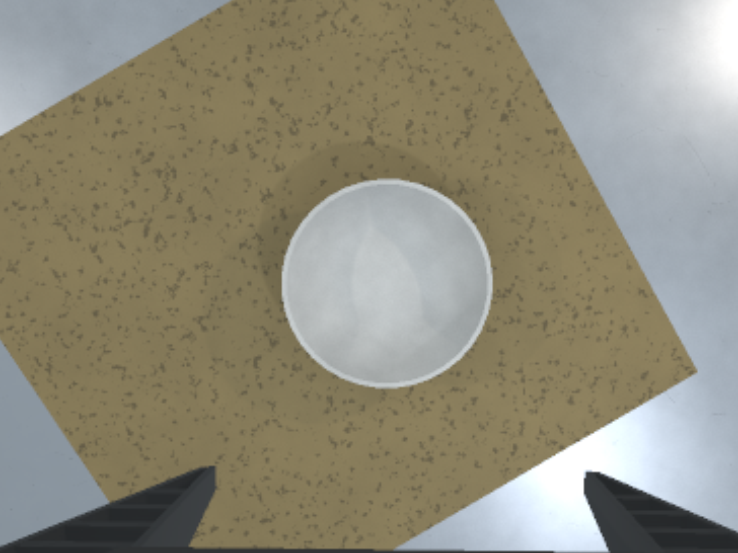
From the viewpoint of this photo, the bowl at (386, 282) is 41.7 centimetres away.
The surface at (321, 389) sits 43.2 centimetres from the camera.
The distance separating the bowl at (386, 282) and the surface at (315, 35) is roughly 16.2 centimetres.
